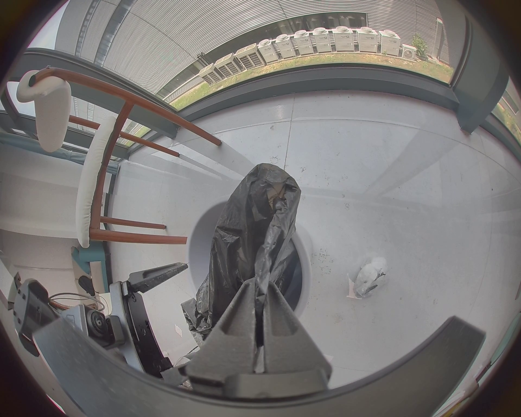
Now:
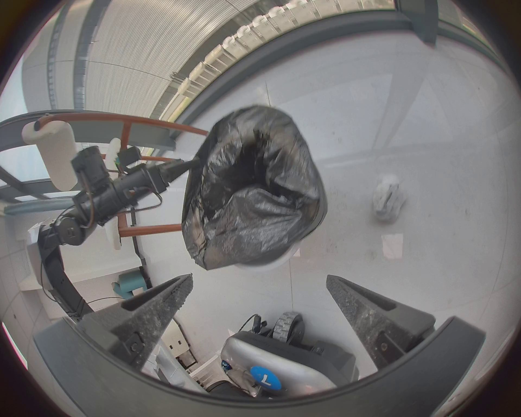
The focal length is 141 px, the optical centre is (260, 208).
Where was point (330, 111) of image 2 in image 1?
[347, 171]
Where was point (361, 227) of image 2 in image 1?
[336, 293]
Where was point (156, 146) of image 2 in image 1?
[155, 128]
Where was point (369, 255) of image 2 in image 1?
[336, 318]
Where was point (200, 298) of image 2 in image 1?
[158, 298]
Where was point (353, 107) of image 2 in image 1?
[372, 177]
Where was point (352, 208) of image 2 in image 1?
[335, 274]
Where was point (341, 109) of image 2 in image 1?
[359, 173]
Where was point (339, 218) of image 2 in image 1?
[319, 279]
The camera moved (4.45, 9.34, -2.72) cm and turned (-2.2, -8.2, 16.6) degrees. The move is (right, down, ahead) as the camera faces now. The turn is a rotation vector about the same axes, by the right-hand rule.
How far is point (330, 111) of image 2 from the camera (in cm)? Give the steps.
In image 1: (347, 171)
Lens distortion: too large to triangulate
Depth ≈ 32.8 cm
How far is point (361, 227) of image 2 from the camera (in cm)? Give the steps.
In image 1: (336, 293)
Lens distortion: too large to triangulate
Depth ≈ 31.5 cm
